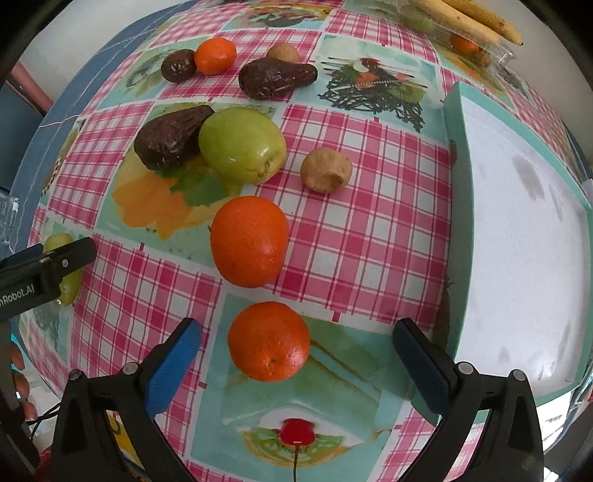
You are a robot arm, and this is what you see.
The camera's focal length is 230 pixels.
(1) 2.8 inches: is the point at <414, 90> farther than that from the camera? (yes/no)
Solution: yes
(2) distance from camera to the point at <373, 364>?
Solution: 4.1 inches
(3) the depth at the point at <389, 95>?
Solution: 5.2 inches
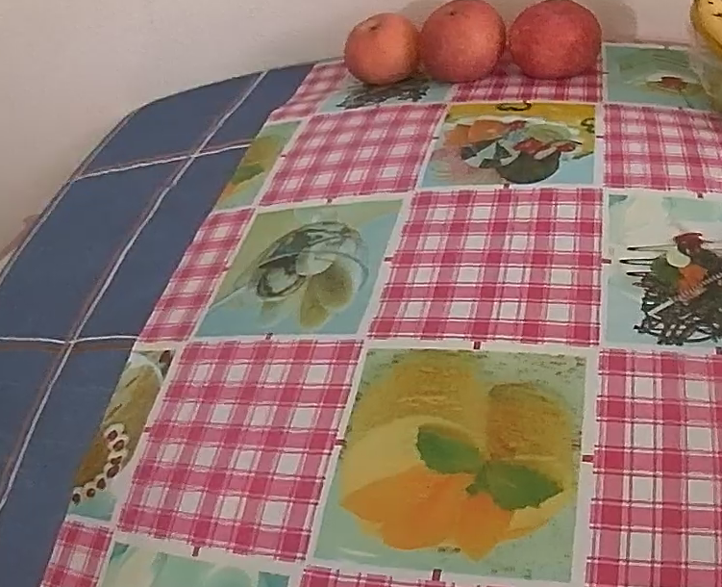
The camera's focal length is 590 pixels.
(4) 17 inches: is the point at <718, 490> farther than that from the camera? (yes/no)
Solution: no
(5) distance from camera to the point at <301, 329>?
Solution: 13.3 inches
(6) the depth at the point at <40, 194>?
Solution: 35.0 inches
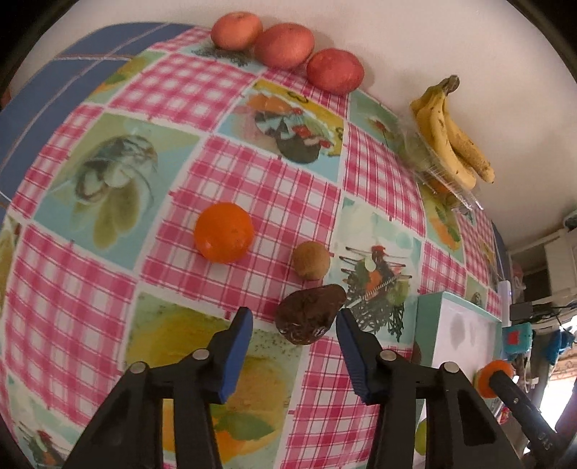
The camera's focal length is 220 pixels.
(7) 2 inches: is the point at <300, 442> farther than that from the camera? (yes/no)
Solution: yes
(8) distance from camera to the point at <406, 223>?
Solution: 8.5 inches
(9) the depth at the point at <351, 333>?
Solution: 3.6 inches
